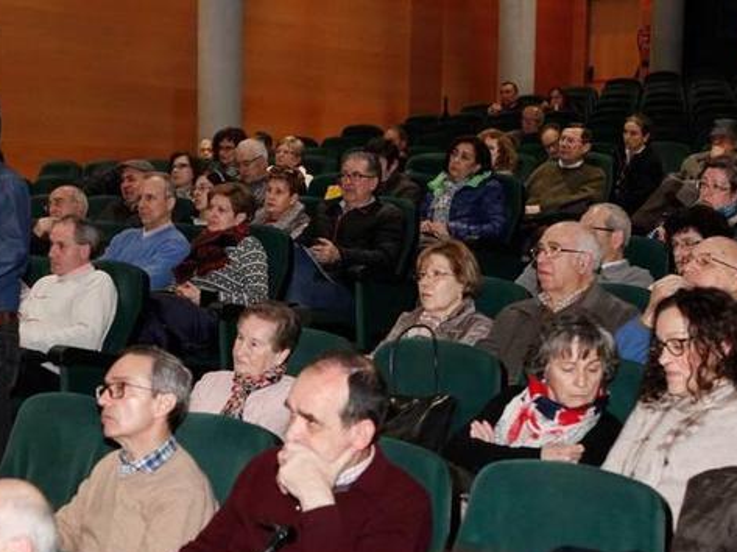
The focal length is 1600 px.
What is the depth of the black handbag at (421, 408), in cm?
403.1
